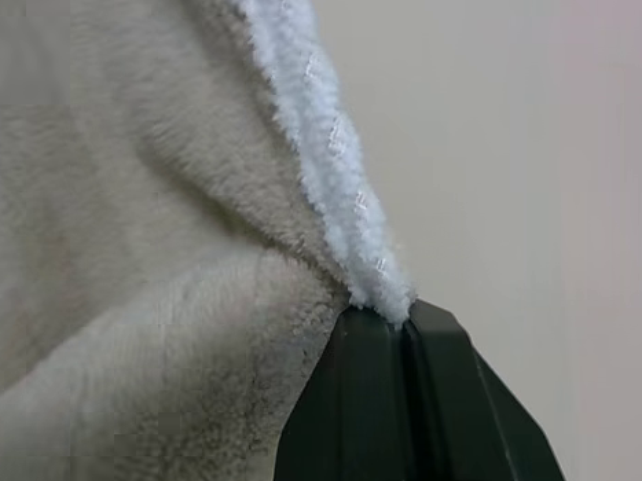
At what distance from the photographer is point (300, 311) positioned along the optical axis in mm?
92

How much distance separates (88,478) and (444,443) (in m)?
0.06

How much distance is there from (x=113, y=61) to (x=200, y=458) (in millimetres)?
70

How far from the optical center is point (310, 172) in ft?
0.28

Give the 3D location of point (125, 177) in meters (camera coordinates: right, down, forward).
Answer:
(-0.036, -0.011, 0.100)

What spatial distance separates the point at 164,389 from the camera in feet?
0.29

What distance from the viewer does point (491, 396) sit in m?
0.07

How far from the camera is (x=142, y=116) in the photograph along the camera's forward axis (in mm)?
96

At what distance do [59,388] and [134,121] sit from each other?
0.159 feet

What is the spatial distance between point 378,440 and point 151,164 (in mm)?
64

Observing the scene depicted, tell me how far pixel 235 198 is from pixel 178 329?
0.02 metres

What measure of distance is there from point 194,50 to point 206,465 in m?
0.07

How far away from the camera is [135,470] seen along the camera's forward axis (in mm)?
87

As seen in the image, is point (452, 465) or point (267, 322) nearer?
point (452, 465)

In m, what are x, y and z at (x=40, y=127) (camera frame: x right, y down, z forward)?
(-0.053, -0.021, 0.103)

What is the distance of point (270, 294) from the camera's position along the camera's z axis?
92 mm

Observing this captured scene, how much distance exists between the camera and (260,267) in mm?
94

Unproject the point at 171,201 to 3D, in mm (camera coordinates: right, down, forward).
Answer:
(-27, -7, 98)

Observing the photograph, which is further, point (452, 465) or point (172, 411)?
point (172, 411)

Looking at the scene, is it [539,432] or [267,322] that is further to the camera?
[267,322]

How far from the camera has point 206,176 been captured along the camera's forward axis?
0.09 m
